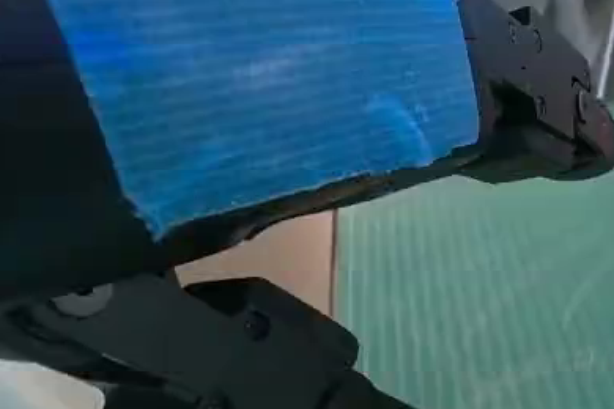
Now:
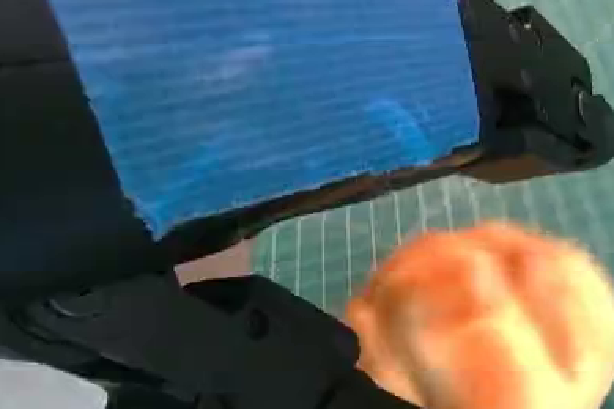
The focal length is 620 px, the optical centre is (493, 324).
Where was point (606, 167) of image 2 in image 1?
[591, 389]
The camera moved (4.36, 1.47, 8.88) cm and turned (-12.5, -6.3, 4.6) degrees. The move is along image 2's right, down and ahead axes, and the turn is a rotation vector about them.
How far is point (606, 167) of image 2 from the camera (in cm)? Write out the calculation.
In image 1: (591, 389)
Lens distortion: small
With the camera's turn undone = (591, 389) rotated by (12.5, 6.3, -4.6) degrees = (662, 242)
Parallax in y = 242 - 167 = 75 px
Pixels from centre = 242 - 324 = -82 px
Depth = (focal length * move down - pixels from centre * move ahead) / parallax = (620 * 1.47 - (-82) * 8.88) / 75 = (911.4 - (-728.16)) / 75 = 1639.56 / 75 = 21.9 cm
